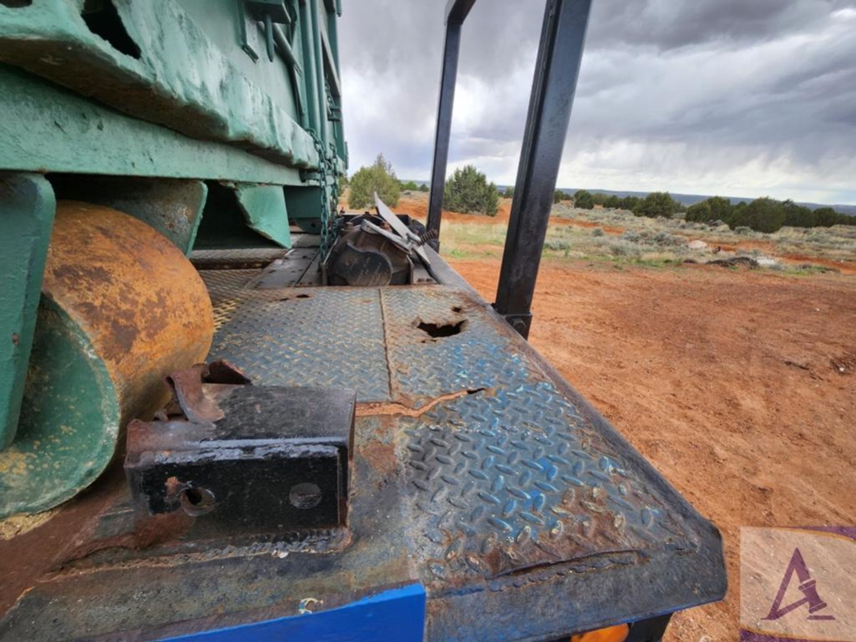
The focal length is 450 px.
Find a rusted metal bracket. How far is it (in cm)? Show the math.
Pixel: (245, 455)
Endpoints: (127, 457), (351, 455)
Size in pixels = sqrt((351 - 127)**2 + (457 - 455)**2) = 224 px
Real size ~ 23.5 cm
Depth = focal length * real size / size in pixels = 450 * 23.5 / 224 = 47.2 cm
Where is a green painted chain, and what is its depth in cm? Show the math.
Pixel: (325, 199)
Endpoints: (311, 129), (325, 257)
Size in pixels = sqrt((325 - 311)**2 + (257 - 129)**2) = 129 px
Real size ~ 56.2 cm
Depth = focal length * real size / size in pixels = 450 * 56.2 / 129 = 196.0 cm
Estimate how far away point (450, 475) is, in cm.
60.4
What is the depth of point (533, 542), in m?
0.515
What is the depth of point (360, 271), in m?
1.442
